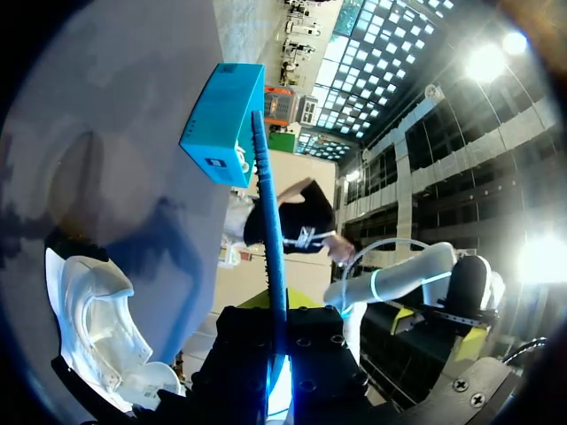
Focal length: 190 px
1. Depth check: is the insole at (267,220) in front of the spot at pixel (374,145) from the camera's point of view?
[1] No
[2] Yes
[2]
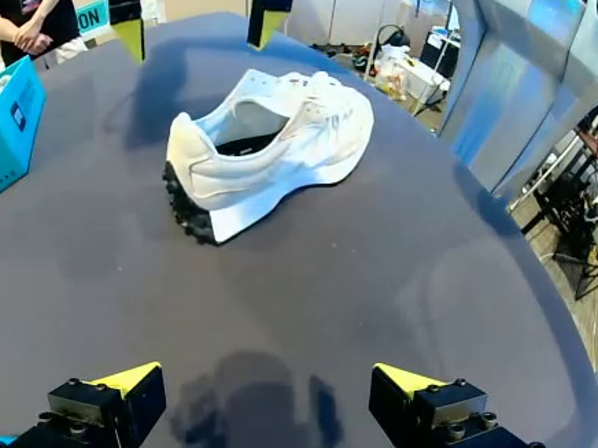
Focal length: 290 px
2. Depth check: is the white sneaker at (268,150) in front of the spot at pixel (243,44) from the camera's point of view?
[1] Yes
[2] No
[1]
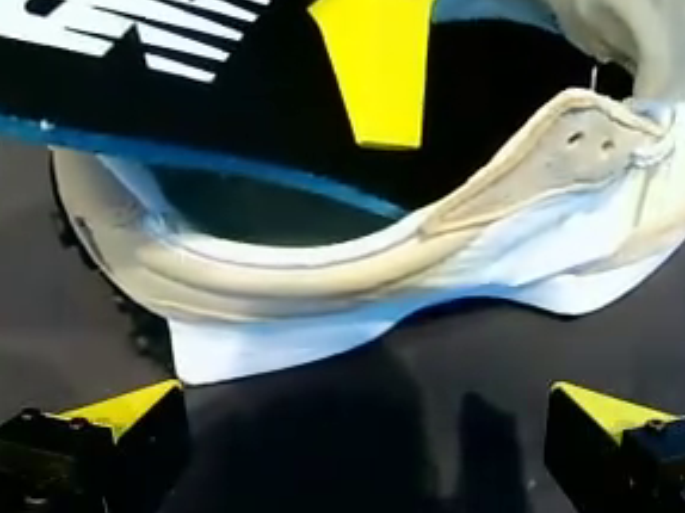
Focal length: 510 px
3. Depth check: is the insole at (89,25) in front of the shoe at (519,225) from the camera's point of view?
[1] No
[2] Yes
[2]
